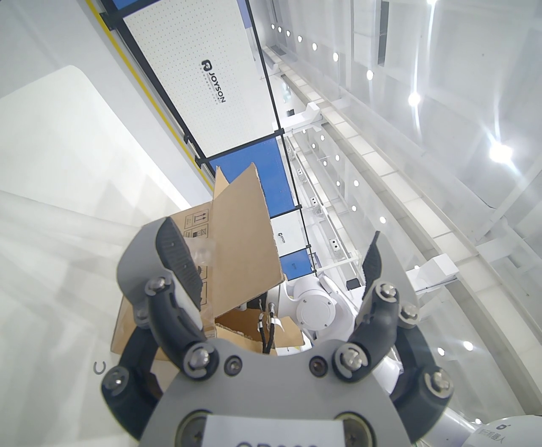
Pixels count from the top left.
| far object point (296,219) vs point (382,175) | point (382,175) |
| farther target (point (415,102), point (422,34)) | point (415,102) |
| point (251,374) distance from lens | 0.06m |
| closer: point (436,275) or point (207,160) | point (207,160) |
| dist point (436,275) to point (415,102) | 3.86m |
